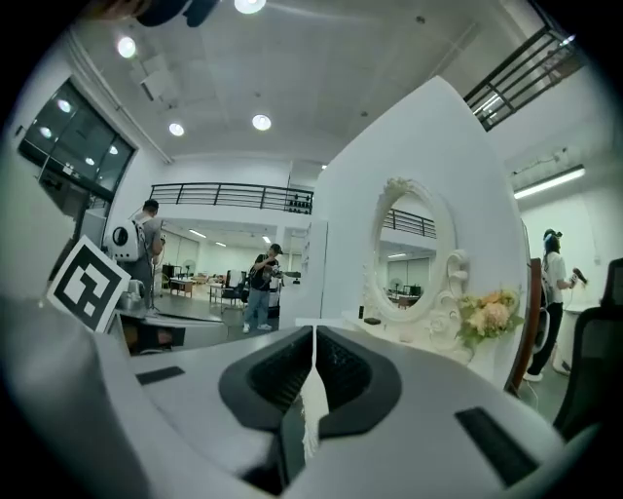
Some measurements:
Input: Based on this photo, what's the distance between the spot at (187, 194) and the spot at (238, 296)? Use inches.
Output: 148.1
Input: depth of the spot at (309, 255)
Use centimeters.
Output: 213.1
